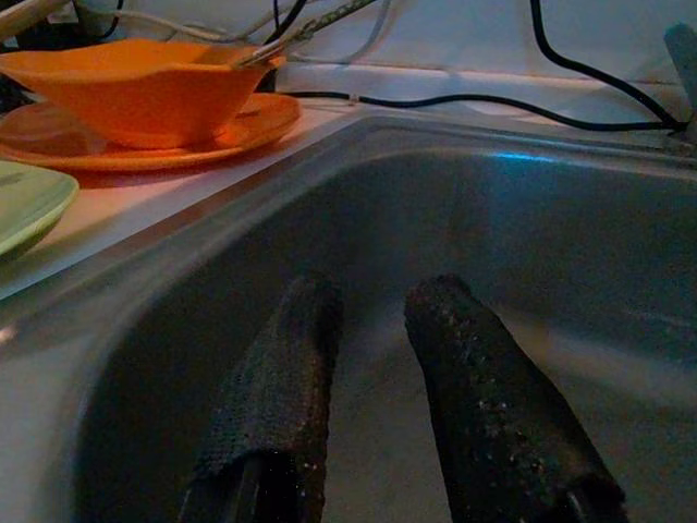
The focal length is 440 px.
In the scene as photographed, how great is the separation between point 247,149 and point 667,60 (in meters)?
0.307

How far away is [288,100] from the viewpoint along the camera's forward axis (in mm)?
370

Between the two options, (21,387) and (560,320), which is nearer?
(21,387)

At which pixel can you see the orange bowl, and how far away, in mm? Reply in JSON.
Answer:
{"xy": [136, 82], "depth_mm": 232}

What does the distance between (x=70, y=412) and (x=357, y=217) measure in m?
0.213

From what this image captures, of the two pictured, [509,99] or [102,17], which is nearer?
[509,99]

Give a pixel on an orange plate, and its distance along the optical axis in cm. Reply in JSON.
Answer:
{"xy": [164, 136], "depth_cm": 28.6}

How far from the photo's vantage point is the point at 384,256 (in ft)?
1.077

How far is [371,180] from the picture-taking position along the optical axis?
306 millimetres

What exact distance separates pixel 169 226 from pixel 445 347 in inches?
6.54

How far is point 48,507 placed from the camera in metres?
0.095

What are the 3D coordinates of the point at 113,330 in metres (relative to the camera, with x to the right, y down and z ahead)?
(-0.078, 0.025, 0.144)

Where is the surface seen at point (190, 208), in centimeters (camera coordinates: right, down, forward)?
(-8.1, -2.3, 22.2)

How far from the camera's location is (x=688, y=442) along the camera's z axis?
30.3 cm

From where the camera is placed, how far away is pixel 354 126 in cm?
36.1

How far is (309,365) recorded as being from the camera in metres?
0.069

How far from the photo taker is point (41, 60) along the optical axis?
30.3cm

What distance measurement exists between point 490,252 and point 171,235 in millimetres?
239

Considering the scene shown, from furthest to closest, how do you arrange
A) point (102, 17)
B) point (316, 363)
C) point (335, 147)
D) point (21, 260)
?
1. point (102, 17)
2. point (335, 147)
3. point (21, 260)
4. point (316, 363)
